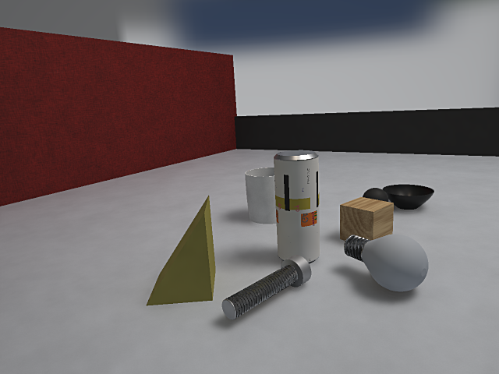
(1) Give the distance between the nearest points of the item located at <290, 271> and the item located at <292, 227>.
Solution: 3 centimetres
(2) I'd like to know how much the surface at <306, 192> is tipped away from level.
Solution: 90°
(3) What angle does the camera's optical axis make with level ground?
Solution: 14°
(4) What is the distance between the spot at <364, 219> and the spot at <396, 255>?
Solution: 13 centimetres
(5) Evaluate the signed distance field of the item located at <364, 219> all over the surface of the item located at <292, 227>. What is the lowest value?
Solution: 6 centimetres
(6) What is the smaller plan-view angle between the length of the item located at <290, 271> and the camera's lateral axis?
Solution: 44°
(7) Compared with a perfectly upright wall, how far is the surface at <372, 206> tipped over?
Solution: 90°
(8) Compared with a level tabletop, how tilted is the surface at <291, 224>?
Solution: 90°
